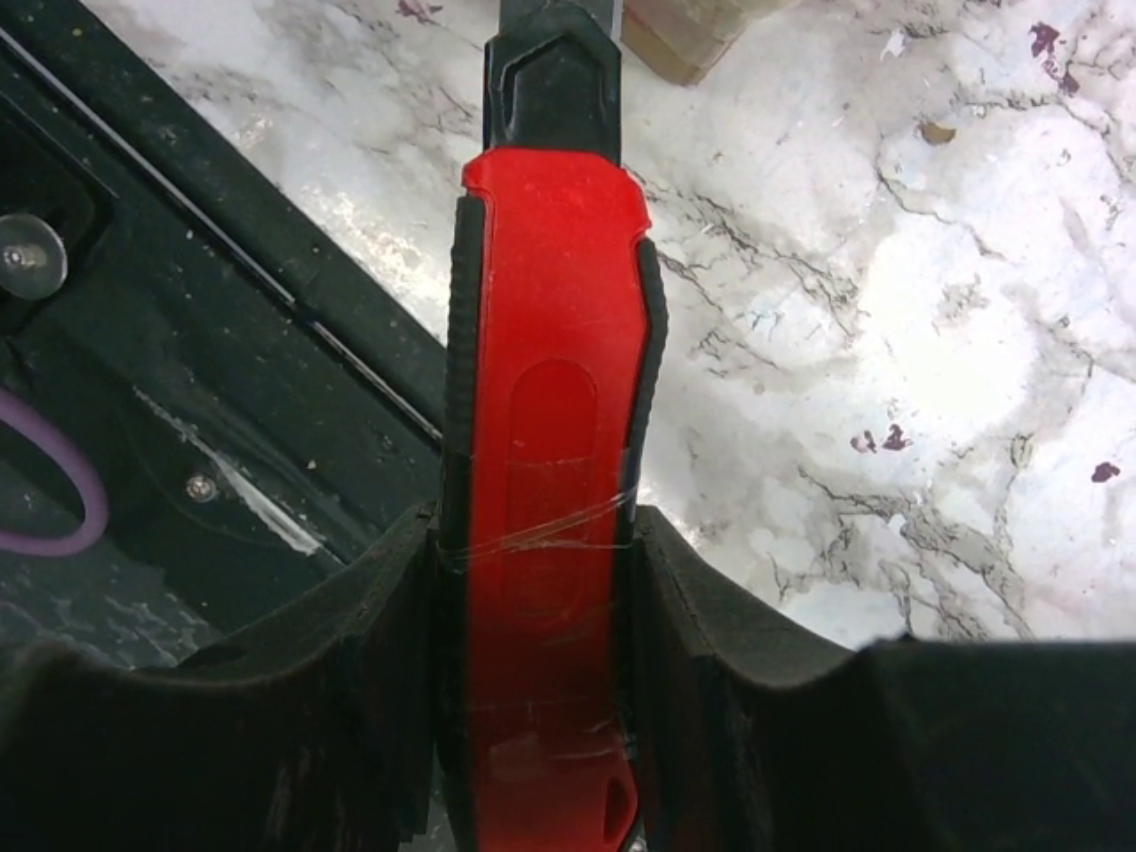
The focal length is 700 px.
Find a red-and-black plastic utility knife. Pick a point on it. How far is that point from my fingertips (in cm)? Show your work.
Where the fingertips would meet: at (546, 522), depth ≈ 14.9 cm
Red-and-black plastic utility knife: at (558, 311), depth ≈ 10.5 cm
Ahead = object depth − fingertip depth = 10.5 − 14.9 = -4.4 cm
Right of the fingertips ≈ 0.4 cm
Down from the fingertips ≈ -3.7 cm
Total distance = √(ahead² + right² + down²) = √((-4.4)² + 0.4² + (-3.7)²) = 5.8 cm
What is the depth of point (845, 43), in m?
0.220
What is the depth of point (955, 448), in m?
0.255
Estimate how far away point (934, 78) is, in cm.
22.2
